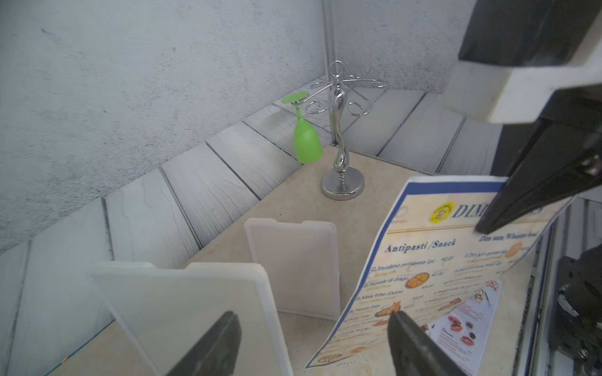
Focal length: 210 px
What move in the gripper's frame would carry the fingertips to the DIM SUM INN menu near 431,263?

Go 0.105 m right, 0.039 m down and 0.075 m forward.

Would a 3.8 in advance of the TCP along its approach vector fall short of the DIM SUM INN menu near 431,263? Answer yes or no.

no

